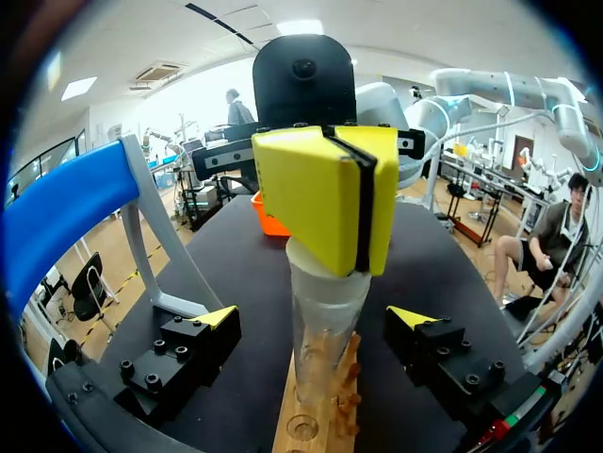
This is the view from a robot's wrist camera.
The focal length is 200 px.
Q: Find the real distance, not the image one, between point (x=237, y=355) and point (x=211, y=107). I need it in cm.
A: approx. 598.4 cm
Q: Distance between point (x=203, y=197) and point (x=266, y=273) please
I need it in cm.
A: approx. 234.3 cm
Q: So how far is point (x=370, y=403) from point (x=171, y=194) in cm?
A: approx. 427.7 cm
Q: Is distance camera to point (x=211, y=107) smaller than 300 cm?
A: no
Q: Report the depth value at point (x=370, y=403). I need it in cm.
A: approx. 16.0 cm
Q: How much distance separates the camera from point (x=171, y=194) in cm?
A: approx. 319.8 cm
Q: In this photo, does point (x=237, y=355) lie less than 32 cm from the point the shot was taken from?
A: yes
